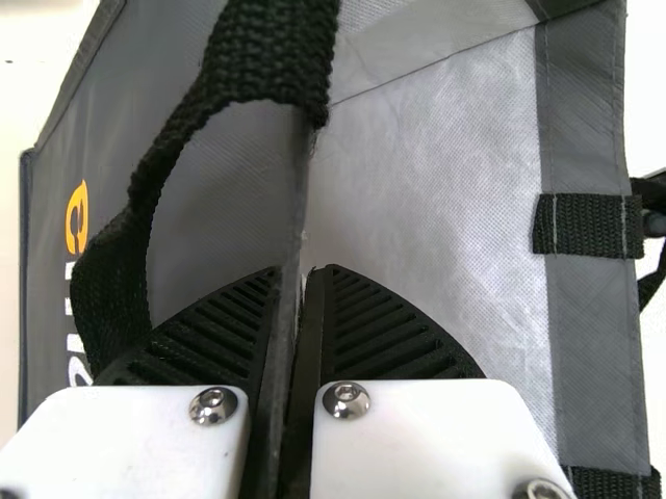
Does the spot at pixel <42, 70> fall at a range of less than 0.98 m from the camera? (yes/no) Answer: yes
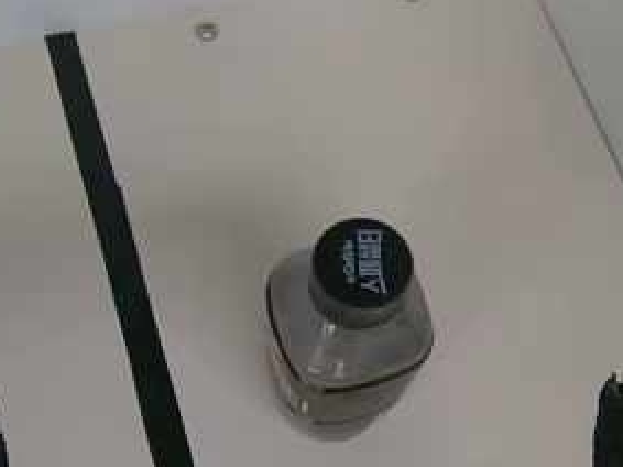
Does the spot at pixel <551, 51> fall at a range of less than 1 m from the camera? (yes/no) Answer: yes
